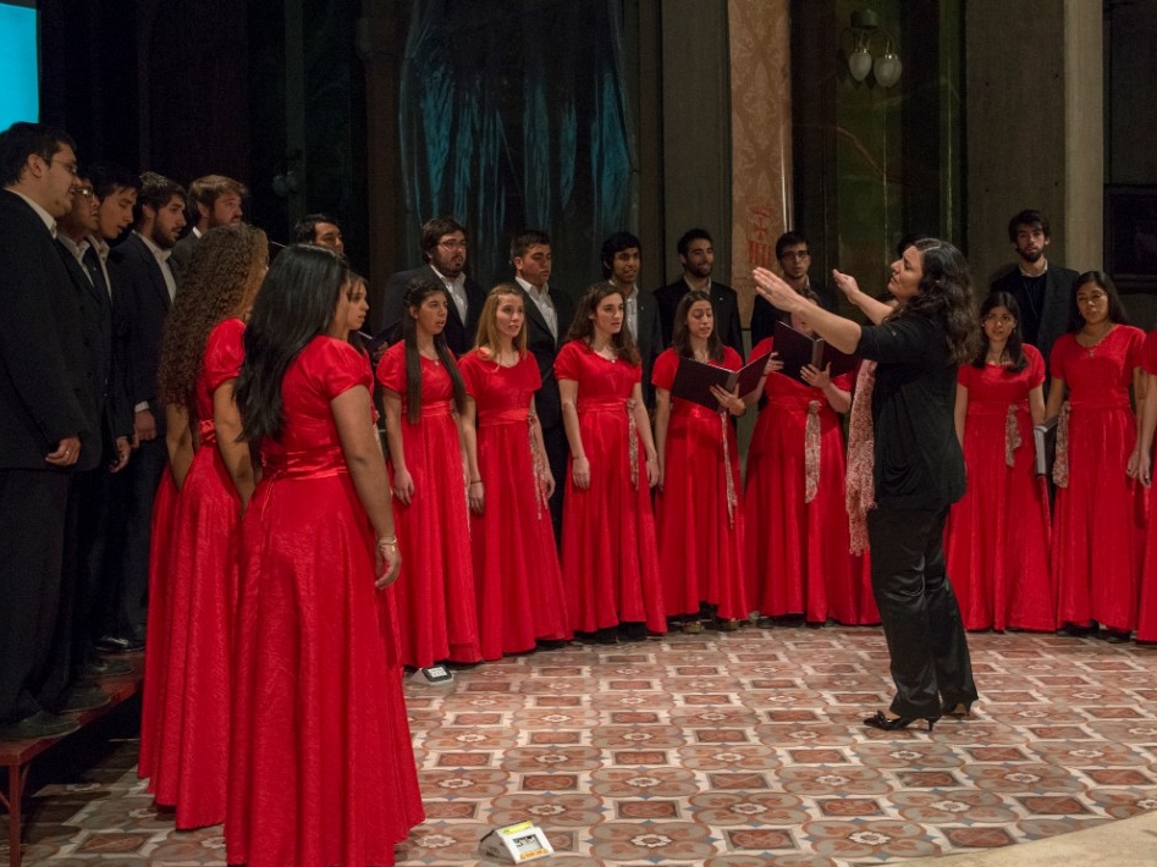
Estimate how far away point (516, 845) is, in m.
3.359
